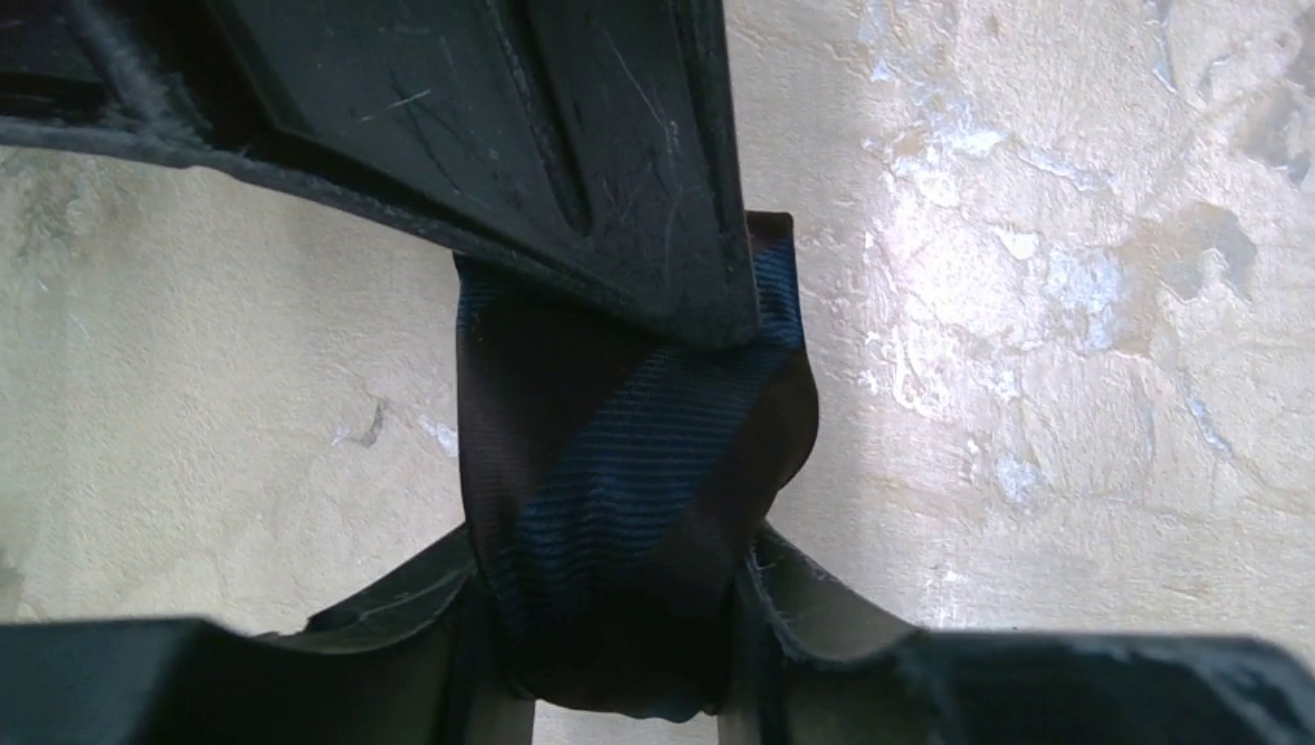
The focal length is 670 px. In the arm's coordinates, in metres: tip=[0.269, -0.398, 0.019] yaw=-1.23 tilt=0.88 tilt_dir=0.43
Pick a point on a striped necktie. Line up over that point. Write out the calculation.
Striped necktie: at (636, 435)
Going straight down, the gripper lands at: (633, 485)
Error right in the picture: about 0.008 m
Error up in the picture: about 0.013 m
Picture right, in the arm's axes = (cos(yaw), sin(yaw)) = (cos(-1.23), sin(-1.23)) = (0.334, -0.942)
Picture up, in the arm's axes = (-sin(yaw), cos(yaw)) = (0.942, 0.334)
Move = error right * picture right + error up * picture up = 0.008 * (0.334, -0.942) + 0.013 * (0.942, 0.334) = (0.015, -0.003) m
Target = tip + move = (0.269, -0.398) + (0.015, -0.003) = (0.284, -0.401) m
Length of the move = sqrt(0.015^2 + (-0.003)^2) = 0.015 m
Lined up already (within 0.02 m)? 0.015 < 0.02, so yes
